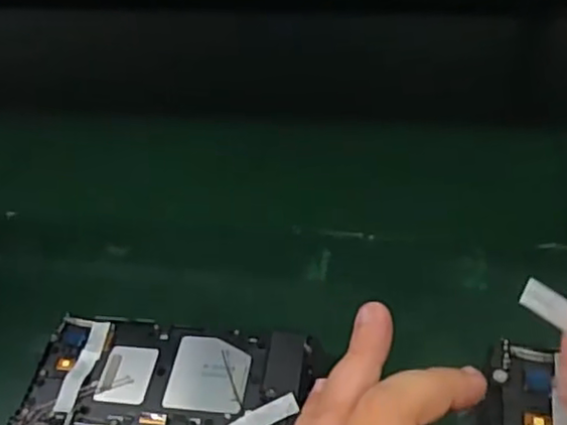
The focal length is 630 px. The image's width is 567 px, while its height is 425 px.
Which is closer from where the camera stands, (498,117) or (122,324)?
(122,324)

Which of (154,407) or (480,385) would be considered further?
(154,407)

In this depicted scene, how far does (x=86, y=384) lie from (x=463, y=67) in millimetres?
712

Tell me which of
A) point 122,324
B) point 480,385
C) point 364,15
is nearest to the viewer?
point 480,385

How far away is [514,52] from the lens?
2.834 feet

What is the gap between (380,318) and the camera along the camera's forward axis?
0.23 metres

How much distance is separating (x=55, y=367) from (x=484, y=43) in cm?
72.6

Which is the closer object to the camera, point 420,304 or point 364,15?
point 420,304

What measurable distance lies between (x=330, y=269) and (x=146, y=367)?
0.12m

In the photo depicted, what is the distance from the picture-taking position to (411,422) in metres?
0.20

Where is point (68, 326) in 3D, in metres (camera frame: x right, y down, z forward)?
(-0.120, 0.063, 0.366)

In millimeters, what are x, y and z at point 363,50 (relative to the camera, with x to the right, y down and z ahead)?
(113, -228, 880)

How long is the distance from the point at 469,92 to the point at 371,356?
742 millimetres

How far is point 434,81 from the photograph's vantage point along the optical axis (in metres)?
0.89

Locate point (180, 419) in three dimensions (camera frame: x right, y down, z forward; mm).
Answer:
(-50, 102, 323)

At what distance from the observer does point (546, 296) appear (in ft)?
0.74

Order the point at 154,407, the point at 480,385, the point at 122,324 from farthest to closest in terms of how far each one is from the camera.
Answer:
the point at 122,324, the point at 154,407, the point at 480,385

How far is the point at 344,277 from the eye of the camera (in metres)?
0.39

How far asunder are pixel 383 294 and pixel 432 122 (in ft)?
1.89

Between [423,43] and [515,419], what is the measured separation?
0.74 meters

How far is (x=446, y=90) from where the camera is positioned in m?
0.90

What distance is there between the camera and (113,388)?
0.34 m

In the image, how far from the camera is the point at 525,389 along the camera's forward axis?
226 mm
